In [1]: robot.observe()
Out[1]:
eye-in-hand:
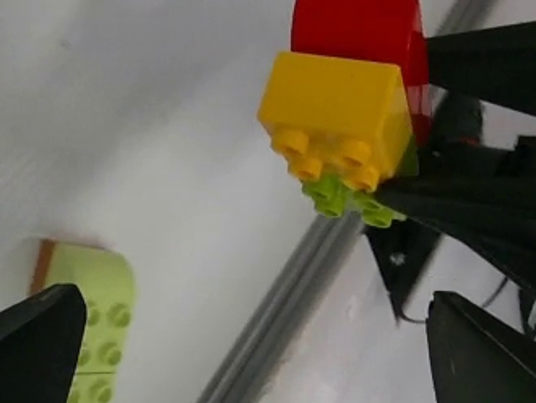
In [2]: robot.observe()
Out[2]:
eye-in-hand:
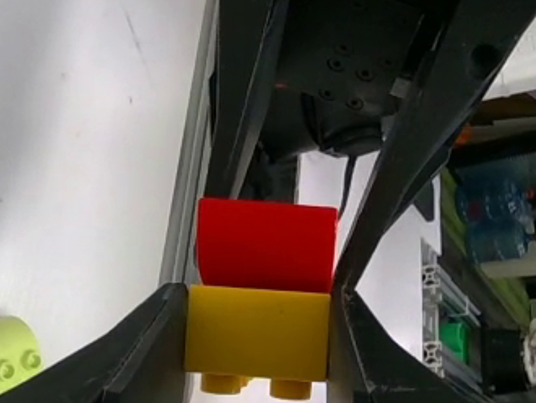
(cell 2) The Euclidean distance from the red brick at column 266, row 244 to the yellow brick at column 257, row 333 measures 2.0 cm.
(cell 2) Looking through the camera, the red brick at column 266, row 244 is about 14.5 cm away.
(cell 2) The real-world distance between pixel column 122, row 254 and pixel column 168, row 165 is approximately 9.1 cm.
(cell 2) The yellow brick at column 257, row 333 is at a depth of 13.8 cm.
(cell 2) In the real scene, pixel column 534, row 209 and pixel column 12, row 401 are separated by 510.9 cm, point to point.
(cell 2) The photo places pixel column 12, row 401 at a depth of 7.9 cm.
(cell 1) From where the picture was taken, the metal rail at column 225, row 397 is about 37.3 cm away.
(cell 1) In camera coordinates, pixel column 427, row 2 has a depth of 48.5 cm.
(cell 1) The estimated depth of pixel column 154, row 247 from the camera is 30.8 cm.
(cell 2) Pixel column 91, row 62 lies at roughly 44.0 cm from the camera.
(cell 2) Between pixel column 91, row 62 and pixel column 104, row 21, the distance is 3.7 cm.
